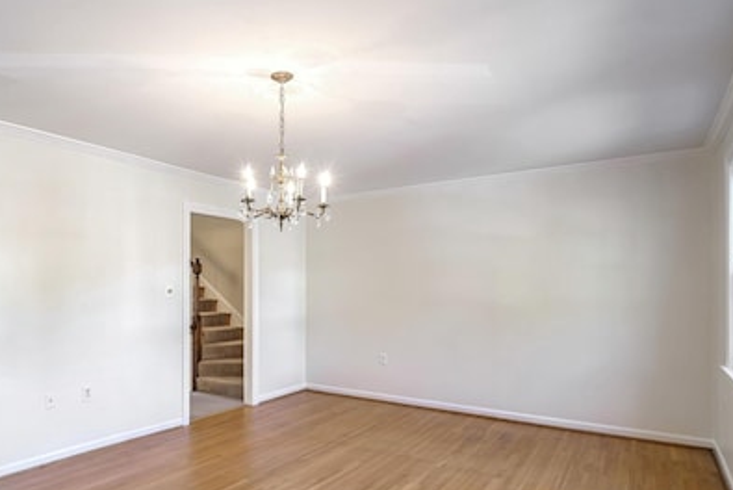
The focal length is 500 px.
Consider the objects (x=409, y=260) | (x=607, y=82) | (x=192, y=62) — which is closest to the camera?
(x=192, y=62)

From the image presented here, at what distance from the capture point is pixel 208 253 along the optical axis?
776 cm

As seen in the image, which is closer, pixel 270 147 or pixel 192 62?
pixel 192 62

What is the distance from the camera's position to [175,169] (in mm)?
4701

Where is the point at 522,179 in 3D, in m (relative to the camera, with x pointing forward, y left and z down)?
(5.47, -1.52, -0.64)

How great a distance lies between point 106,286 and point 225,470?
6.14 feet

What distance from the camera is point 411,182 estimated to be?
19.2ft

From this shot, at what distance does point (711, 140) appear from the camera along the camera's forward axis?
4.61 m

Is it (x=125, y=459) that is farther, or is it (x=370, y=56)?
(x=125, y=459)

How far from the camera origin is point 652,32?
105 inches

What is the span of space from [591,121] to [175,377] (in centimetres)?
412

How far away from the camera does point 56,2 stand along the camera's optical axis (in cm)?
197

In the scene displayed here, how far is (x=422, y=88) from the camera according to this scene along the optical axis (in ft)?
10.2

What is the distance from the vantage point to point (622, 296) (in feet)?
16.4

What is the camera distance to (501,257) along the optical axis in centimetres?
550

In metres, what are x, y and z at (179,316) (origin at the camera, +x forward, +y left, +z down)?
(4.65, 1.88, 0.72)

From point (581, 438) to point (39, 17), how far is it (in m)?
5.15

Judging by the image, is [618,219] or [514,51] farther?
[618,219]

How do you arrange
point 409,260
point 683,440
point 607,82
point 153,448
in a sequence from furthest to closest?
point 409,260, point 683,440, point 153,448, point 607,82

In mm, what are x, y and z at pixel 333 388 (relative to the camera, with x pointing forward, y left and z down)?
(6289, 463, 1876)

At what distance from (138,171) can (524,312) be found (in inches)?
159

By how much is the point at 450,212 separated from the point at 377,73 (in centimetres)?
309

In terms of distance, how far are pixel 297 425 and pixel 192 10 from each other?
12.6ft
